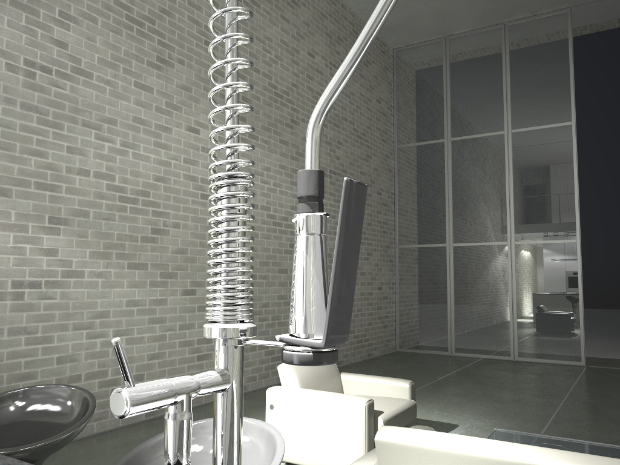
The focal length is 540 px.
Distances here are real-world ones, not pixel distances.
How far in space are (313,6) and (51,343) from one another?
20.2ft

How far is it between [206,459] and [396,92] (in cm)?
1003

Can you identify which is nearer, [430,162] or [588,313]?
[430,162]

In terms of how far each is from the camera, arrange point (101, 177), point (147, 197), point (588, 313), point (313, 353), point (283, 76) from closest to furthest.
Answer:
point (313, 353) < point (101, 177) < point (147, 197) < point (283, 76) < point (588, 313)

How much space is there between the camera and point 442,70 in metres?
10.2

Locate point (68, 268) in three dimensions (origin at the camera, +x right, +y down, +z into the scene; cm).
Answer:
(-202, 30, 448)

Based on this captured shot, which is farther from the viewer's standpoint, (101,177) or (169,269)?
(169,269)

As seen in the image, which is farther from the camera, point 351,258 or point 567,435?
point 567,435

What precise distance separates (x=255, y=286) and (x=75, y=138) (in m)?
2.85

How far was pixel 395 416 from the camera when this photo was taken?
380 centimetres

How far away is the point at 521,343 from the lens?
9.11 metres

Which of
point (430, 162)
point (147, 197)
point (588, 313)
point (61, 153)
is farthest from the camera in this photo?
point (588, 313)

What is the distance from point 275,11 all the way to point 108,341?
4.88 m

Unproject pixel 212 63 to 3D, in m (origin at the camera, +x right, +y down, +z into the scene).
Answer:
(-1.12, -1.93, 6.13)

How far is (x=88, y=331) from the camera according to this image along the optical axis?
4.62m

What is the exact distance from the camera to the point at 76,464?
3880 mm

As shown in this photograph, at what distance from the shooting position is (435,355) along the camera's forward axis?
31.9ft

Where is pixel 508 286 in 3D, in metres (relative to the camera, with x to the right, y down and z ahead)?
(3.44, 0.94, 9.30)

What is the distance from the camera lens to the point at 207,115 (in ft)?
19.8

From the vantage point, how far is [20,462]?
3.36 feet

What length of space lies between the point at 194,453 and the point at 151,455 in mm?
117

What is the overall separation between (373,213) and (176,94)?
16.2 ft

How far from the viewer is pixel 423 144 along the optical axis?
10325 millimetres
